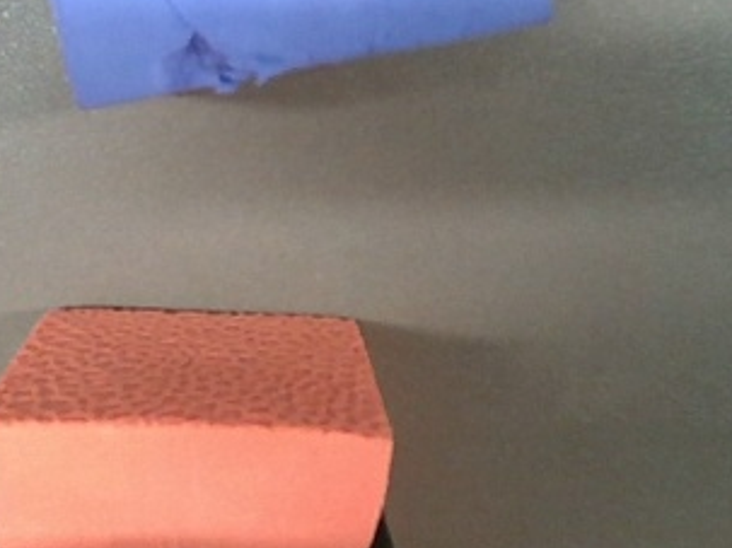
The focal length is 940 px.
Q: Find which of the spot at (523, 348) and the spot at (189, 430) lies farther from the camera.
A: spot at (523, 348)
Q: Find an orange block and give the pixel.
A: (177, 438)
